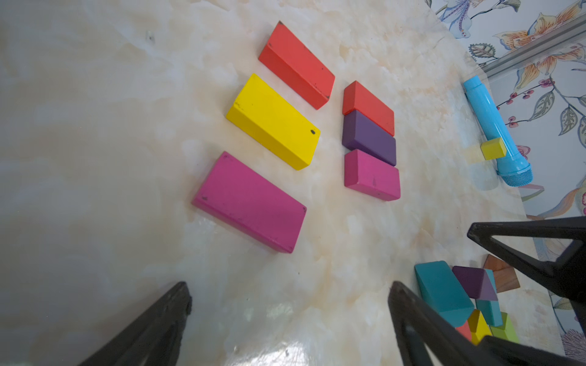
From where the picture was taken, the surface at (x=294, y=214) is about 124 millimetres away.
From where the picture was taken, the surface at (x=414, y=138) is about 264 millimetres away.
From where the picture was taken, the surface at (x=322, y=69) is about 167 millimetres away.
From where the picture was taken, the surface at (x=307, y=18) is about 193 millimetres away.
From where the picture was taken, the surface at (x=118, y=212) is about 91 millimetres away.
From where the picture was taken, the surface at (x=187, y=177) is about 109 millimetres away.
